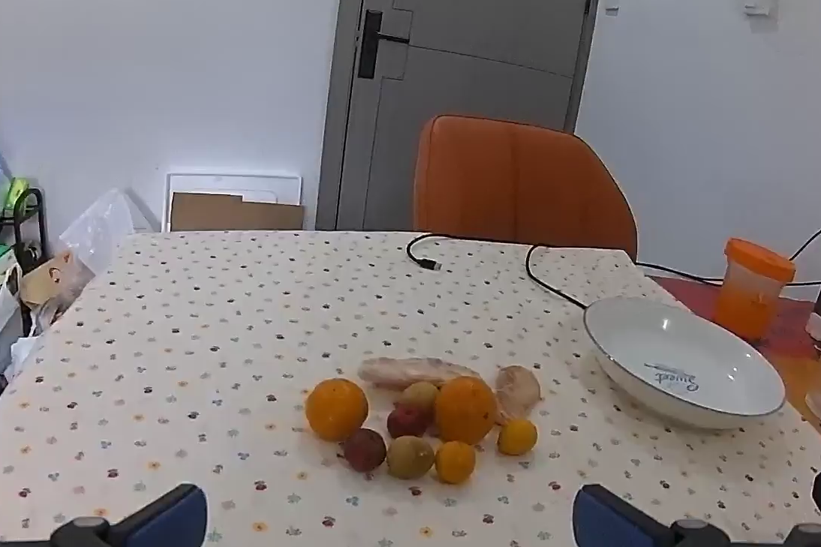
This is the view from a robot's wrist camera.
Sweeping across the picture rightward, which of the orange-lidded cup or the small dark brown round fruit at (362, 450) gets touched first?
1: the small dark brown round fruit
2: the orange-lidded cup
1: the small dark brown round fruit
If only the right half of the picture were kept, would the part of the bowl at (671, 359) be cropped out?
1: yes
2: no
2: no
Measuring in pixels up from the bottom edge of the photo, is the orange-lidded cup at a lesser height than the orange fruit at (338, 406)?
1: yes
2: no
2: no
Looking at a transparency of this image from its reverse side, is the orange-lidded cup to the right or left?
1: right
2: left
2: left
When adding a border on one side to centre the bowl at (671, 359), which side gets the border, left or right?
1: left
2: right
2: right
